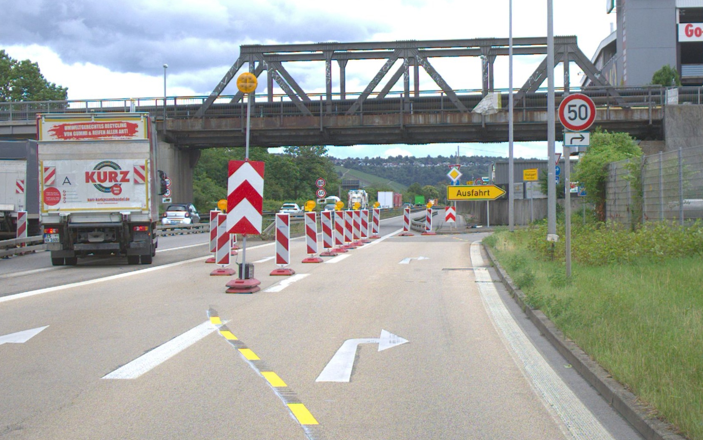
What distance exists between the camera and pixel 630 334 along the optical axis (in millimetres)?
14319

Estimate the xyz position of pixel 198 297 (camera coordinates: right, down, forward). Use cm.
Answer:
(-240, 120, 2278)

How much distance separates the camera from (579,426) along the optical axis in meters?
9.95

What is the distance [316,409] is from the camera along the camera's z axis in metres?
10.7

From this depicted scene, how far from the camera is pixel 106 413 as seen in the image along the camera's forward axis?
1039 cm

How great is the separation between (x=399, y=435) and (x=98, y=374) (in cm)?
396

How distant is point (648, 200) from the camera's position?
44.9 metres

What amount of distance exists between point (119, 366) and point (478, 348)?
3.93 metres

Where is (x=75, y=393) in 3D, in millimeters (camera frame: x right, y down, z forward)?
(-2185, 1361, 11475)

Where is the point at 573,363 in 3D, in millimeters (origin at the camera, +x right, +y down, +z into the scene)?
(2104, 1355, 13727)

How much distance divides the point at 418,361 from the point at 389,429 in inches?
165

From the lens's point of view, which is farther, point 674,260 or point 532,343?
point 674,260

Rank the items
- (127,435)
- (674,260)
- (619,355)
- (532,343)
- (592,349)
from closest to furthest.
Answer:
1. (127,435)
2. (619,355)
3. (592,349)
4. (532,343)
5. (674,260)

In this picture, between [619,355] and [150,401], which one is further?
[619,355]

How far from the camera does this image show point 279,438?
937cm

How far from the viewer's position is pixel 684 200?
3998 cm

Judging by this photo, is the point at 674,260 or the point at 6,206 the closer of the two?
the point at 674,260

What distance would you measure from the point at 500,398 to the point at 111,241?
22817 mm

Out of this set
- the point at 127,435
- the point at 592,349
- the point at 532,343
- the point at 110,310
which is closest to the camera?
the point at 127,435

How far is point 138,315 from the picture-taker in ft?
62.7

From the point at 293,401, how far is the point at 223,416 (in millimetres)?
941

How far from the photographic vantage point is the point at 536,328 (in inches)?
693

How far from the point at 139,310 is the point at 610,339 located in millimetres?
7918
